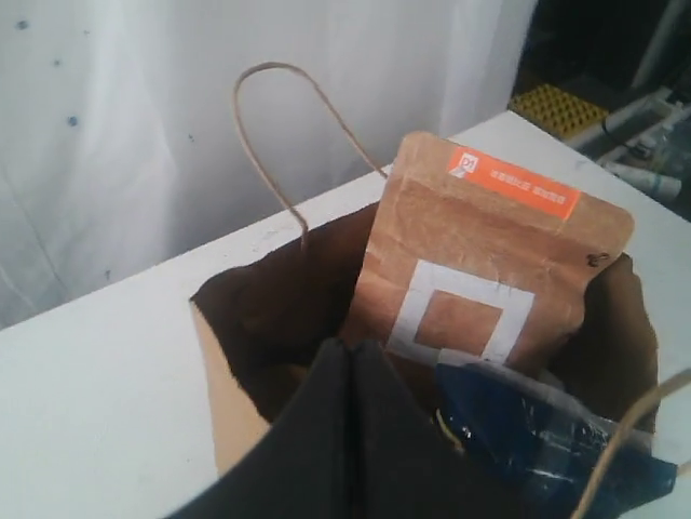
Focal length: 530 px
Between the noodle pack near (x=540, y=438) and the bag near (x=243, y=318), the lens is nearest to the noodle pack.
Between the pouch near (x=486, y=261) and the point at (x=306, y=437), the greater distance from the camera belongs to the pouch near (x=486, y=261).
The bag near (x=243, y=318) and the point at (x=667, y=100) are 239 cm apart.
Of the two, the point at (x=667, y=100) and the point at (x=180, y=123), the farther is the point at (x=667, y=100).
Seen from the camera, the point at (x=682, y=50) lies at a depth of 218 cm.
The point at (x=660, y=297) is at a depth of 65 cm.
A string stretched from the point at (x=104, y=489) to the point at (x=660, y=297) would measure 63 cm.
The distance from the camera to the point at (x=63, y=447) is 48 cm.
